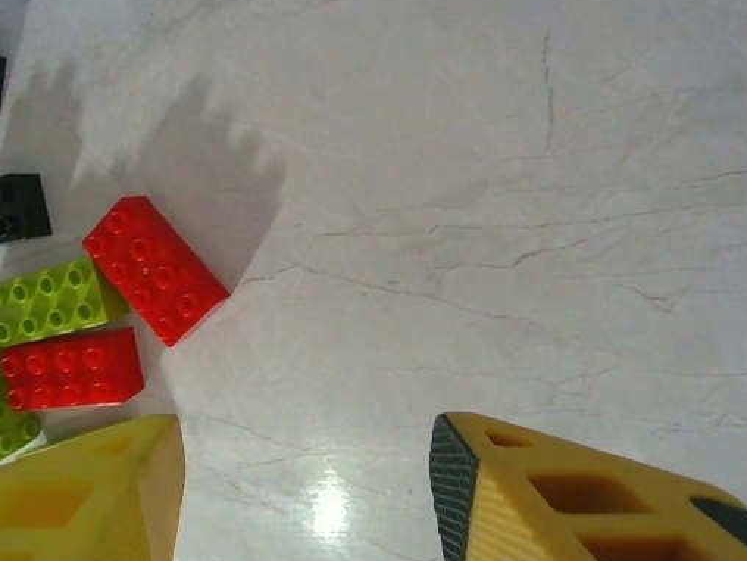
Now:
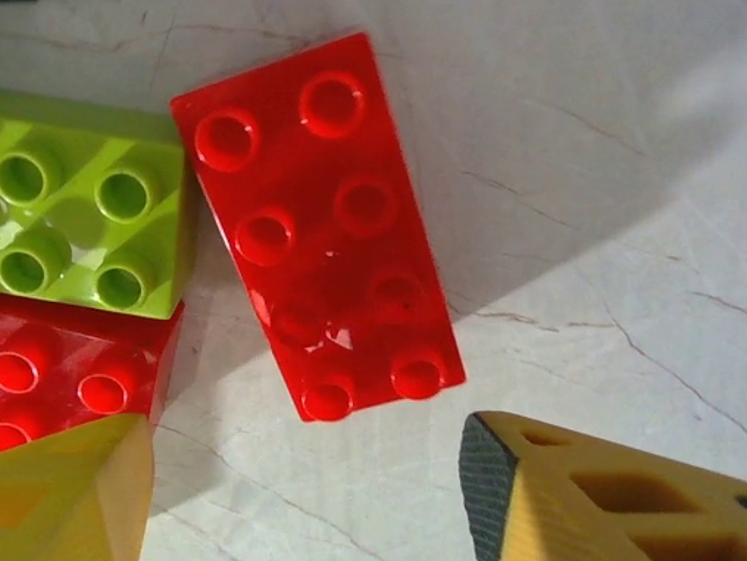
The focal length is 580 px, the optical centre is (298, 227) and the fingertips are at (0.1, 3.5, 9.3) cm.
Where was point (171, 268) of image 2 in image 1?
[101, 300]
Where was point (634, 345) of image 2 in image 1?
[310, 270]
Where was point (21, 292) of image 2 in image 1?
[56, 325]
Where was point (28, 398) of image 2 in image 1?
[73, 374]
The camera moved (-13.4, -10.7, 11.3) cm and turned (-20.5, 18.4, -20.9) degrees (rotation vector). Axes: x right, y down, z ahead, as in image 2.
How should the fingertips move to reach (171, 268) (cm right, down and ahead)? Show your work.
Match in image 1: (101, 300)
Lens distortion: small
With the camera's turn undone = (101, 300) rotated by (20.5, -18.4, 20.9) degrees = (-130, -50)
Shift in y = -50 - 268 = -318 px
Pixels from centre = -50 - 227 = -277 px
Depth = (focal length · move down - pixels from centre · move ahead) / shift = (580 · (-10.7) - (-277) · 11.3) / (-318) = (-6206 - (-3130.1)) / (-318) = -3075.9 / (-318) = 9.7 cm
Right of the camera = (x - centre x) · depth / focal length = (171 - 298) · 9.7 / 580 = -2.1 cm
Down from the camera = (y - centre y) · depth / focal length = (268 - 227) · 9.7 / 580 = 0.7 cm
From the fingertips = (right, down, depth) - fingertips = (-2.1, 0.7, 9.7) - (0.1, 3.5, 9.3) = (-2.2, -2.8, 0.4) cm
Between the fingers? no
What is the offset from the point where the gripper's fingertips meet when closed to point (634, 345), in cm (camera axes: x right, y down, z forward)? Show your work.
Match in image 1: (310, 270)
Lens distortion: small
With the camera's turn undone = (310, 270) rotated by (20.5, -18.4, 20.9) degrees = (140, 23)
Shift in x = 140 - 634 = -494 px
Pixels from centre = 140 - 298 = -158 px
Depth = (focal length · move right - pixels from centre · move ahead) / shift = (580 · (-13.4) - (-158) · 11.3) / (-494) = (-7772 - (-1785.4)) / (-494) = -5986.6 / (-494) = 12.1 cm
Right of the camera = (x - centre x) · depth / focal length = (634 - 298) · 12.1 / 580 = 7.0 cm
Down from the camera = (y - centre y) · depth / focal length = (345 - 227) · 12.1 / 580 = 2.5 cm
From the fingertips = (right, down, depth) - fingertips = (7.0, 2.5, 12.1) - (0.1, 3.5, 9.3) = (6.9, -1.0, 2.8) cm
Between the fingers? no
